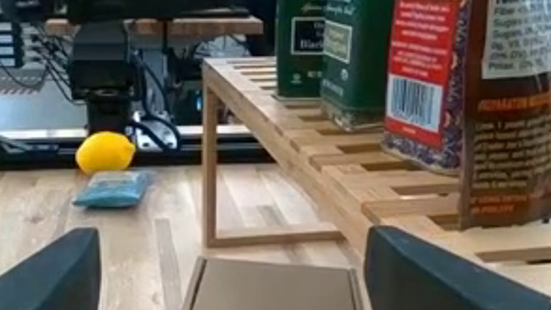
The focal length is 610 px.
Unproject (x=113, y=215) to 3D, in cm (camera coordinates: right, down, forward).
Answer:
(-16.5, 6.1, 60.3)

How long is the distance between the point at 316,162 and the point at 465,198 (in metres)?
0.07

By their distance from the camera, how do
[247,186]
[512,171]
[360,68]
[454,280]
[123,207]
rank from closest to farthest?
1. [454,280]
2. [512,171]
3. [360,68]
4. [123,207]
5. [247,186]

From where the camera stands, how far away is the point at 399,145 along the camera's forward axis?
267mm

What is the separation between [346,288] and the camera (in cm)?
38.7

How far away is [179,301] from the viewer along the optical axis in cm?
45.8

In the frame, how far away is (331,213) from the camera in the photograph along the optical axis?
24.5 cm

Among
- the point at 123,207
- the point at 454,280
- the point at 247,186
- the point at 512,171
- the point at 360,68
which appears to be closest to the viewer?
the point at 454,280

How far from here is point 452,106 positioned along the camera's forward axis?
24.3 cm

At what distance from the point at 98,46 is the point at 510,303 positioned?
0.64m

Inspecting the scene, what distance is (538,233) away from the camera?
0.20m

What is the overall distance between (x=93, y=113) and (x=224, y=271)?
1.285 feet

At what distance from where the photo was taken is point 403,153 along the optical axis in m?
0.27

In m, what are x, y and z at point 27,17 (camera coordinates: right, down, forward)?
(-0.150, -0.083, 0.351)

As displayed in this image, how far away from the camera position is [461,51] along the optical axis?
23.7 cm

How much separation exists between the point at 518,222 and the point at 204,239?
0.38 meters

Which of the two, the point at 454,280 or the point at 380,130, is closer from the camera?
the point at 454,280

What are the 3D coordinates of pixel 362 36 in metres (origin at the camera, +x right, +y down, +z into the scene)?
(0.038, -0.054, 0.291)

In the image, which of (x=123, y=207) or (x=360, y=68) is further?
(x=123, y=207)

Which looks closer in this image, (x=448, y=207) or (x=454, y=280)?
(x=454, y=280)

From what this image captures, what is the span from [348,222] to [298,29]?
6.54 inches

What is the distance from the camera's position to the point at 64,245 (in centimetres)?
9.1

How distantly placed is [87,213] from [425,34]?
449mm
